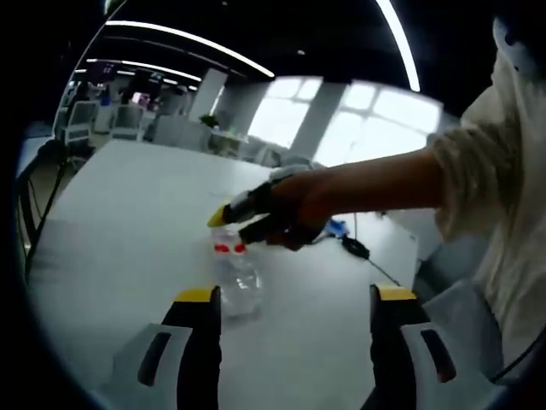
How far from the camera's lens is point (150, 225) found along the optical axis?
0.256 metres

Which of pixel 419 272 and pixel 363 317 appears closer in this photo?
pixel 363 317

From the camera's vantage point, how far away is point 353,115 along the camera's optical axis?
2623 millimetres

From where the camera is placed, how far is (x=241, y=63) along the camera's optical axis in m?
3.865

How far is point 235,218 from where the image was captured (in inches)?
10.34

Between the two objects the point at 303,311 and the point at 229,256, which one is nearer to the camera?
the point at 229,256

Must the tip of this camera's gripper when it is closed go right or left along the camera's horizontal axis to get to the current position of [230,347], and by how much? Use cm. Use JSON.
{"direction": "left", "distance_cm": 6.4}

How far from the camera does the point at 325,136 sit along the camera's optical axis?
2.968 meters

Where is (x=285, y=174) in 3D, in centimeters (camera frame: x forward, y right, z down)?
(26.7, -0.7, -5.4)

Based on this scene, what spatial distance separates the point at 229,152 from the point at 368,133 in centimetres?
228.5

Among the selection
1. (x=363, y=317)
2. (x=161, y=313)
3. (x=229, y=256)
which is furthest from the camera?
(x=363, y=317)

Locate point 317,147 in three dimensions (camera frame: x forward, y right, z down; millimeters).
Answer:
(3058, 486, -1124)

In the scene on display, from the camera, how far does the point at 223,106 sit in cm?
539.3

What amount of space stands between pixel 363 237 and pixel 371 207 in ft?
2.008

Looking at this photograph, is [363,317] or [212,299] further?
[363,317]

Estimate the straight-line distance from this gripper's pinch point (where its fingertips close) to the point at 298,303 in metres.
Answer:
0.168

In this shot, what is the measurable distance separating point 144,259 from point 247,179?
643 millimetres

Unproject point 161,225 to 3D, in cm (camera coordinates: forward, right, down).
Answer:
(27.4, -23.9, 2.8)

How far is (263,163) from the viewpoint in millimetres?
3165

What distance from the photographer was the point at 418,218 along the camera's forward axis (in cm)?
200.3

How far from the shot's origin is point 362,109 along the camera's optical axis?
2.523m

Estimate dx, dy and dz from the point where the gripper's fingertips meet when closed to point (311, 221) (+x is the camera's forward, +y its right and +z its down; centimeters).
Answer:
(8.2, 2.7, -3.8)

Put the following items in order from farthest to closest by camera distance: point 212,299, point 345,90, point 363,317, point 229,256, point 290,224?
point 345,90 → point 363,317 → point 290,224 → point 229,256 → point 212,299

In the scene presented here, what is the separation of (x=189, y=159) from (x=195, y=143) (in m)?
0.597

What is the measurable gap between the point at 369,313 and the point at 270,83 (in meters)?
5.159

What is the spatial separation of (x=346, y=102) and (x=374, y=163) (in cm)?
327.0

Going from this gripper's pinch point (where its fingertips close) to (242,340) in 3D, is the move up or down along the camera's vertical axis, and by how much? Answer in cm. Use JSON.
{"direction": "down", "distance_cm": 10.0}
